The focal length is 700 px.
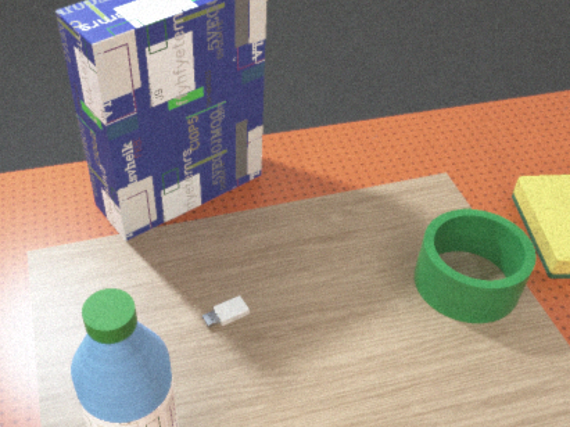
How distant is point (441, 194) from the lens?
73.6cm

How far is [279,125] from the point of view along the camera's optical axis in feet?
6.106

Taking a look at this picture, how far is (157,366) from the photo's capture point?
411 millimetres

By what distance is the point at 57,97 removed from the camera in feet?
6.273

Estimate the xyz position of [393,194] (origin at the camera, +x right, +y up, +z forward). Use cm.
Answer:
(11.0, 1.9, 73.2)

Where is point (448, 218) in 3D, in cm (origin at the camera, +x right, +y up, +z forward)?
(14.5, -0.5, 64.2)

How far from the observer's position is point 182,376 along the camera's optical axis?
1.852 feet

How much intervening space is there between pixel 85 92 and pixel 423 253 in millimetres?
320

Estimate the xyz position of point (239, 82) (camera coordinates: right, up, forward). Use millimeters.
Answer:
(-42, 119, 641)

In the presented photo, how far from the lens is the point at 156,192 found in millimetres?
654

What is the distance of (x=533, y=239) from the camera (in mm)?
692

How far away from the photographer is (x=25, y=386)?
551 millimetres

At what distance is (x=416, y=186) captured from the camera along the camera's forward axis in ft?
2.438
